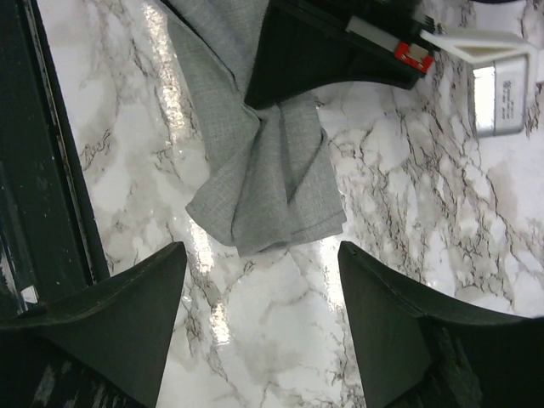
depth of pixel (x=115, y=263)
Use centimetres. 29.3
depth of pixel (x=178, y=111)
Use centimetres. 27.2
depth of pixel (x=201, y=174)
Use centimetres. 28.1
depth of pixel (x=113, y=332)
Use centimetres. 8.4
